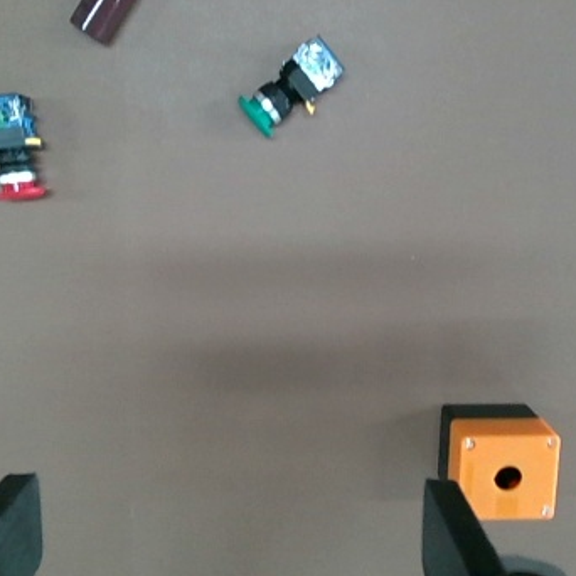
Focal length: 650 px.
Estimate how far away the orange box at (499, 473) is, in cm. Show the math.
Real size ≈ 9.0 cm
Edges: (499, 405), (499, 517)
Size in pixels = 517 - 405 = 112 px
Distance = focal length × real size / size in pixels = 650 × 9.0 / 112 = 52.2 cm
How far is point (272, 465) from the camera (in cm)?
56.9
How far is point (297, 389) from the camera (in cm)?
55.7
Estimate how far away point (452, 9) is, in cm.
50.1
